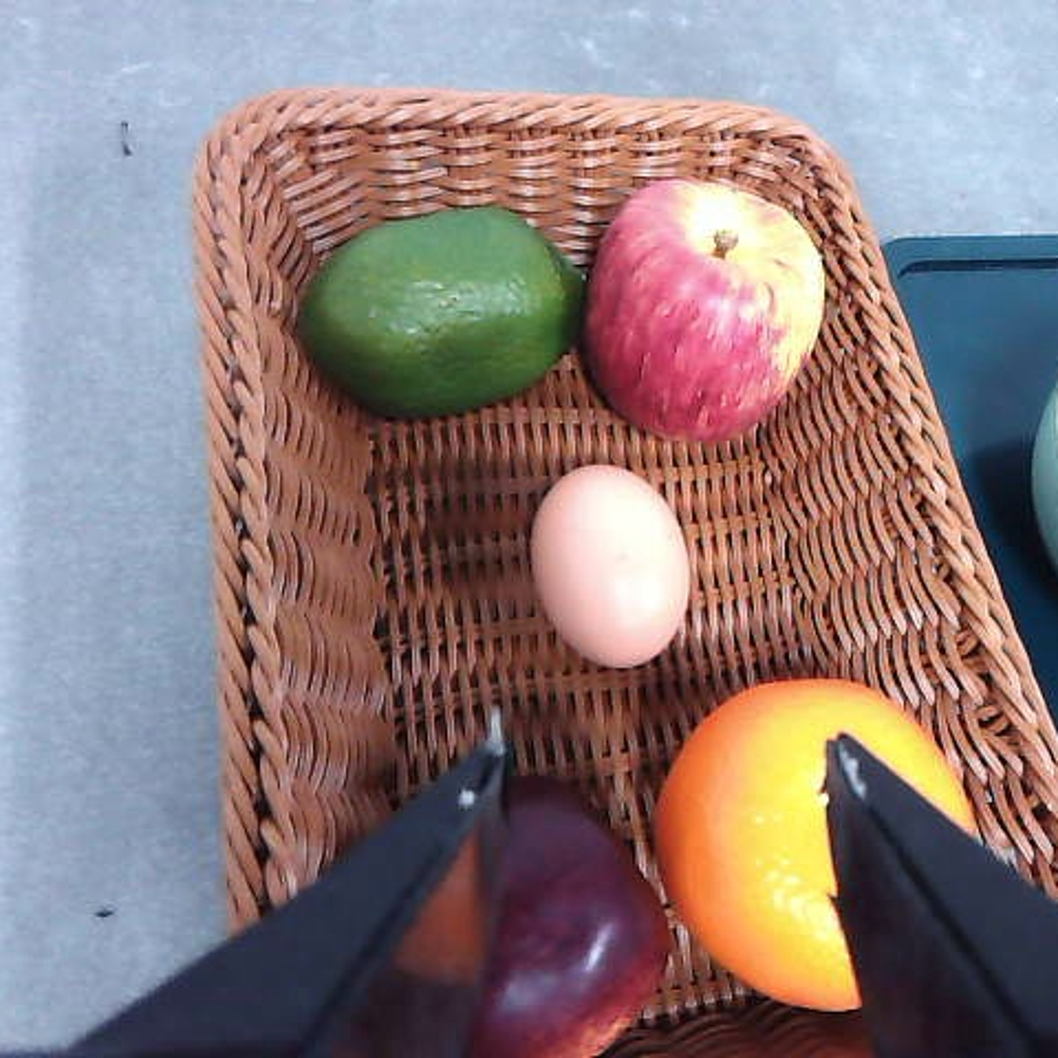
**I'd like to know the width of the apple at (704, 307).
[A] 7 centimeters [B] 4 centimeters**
A

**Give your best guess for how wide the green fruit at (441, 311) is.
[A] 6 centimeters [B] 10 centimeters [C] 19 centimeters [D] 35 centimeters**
A

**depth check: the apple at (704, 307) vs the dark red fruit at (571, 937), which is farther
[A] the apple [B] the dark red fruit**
A

